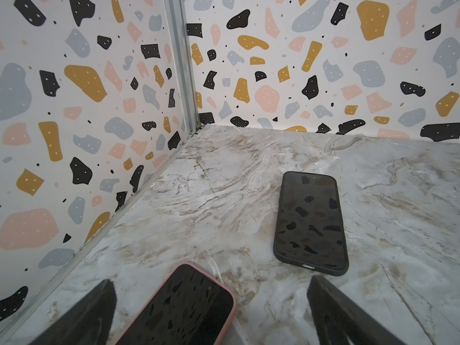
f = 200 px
Of the two sideways gaps around the black phone case seen at <335, 272>, is the gap to the left border the smaller one? no
If the centre marker had to be moved to sit on the black phone case seen at <335, 272>, should the marker go left or right? right
